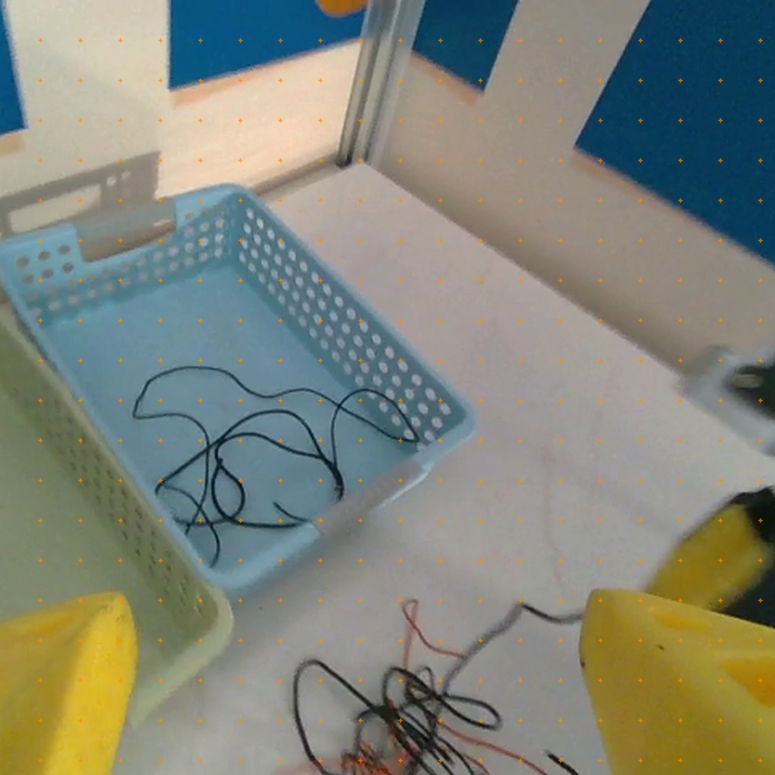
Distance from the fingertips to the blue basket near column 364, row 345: 16 in.
